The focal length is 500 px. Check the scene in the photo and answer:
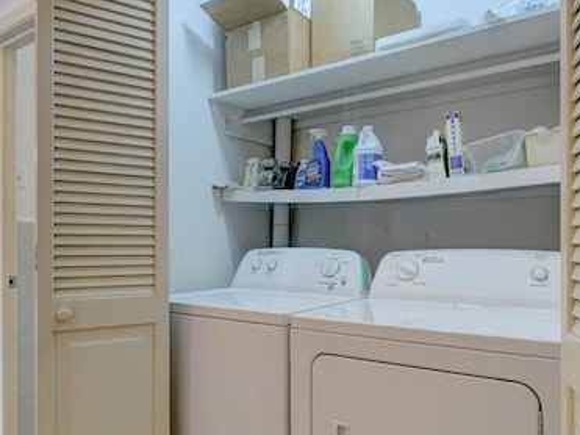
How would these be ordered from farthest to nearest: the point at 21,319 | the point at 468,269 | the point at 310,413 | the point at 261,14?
1. the point at 21,319
2. the point at 261,14
3. the point at 468,269
4. the point at 310,413

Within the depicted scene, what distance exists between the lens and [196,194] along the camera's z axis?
206 centimetres

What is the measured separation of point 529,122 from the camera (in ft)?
5.93

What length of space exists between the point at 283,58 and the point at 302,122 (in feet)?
1.38

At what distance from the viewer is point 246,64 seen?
2.14 meters

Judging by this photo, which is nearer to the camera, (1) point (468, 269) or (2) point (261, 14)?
(1) point (468, 269)

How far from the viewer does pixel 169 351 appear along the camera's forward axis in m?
1.68

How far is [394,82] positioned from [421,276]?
80 cm

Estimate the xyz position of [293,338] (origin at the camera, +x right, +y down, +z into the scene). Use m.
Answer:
(0.01, 0.35, 1.39)

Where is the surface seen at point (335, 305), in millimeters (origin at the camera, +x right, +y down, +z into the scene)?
(149, 290, 1593)

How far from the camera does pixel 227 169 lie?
222 centimetres

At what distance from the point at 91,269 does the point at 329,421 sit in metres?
0.84

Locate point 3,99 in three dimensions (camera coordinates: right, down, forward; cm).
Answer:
(-134, -55, 241)

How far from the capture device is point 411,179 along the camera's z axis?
1.80 metres

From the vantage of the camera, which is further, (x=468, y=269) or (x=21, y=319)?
(x=21, y=319)

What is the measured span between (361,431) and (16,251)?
1998 millimetres

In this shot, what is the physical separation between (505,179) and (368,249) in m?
0.77

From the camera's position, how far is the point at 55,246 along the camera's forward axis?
146 centimetres

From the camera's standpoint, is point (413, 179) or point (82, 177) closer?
point (82, 177)

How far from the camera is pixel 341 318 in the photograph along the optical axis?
4.38ft

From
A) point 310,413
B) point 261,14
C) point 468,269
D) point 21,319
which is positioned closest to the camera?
point 310,413

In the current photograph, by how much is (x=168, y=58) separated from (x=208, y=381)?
1.08 metres

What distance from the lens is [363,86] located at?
2090 mm
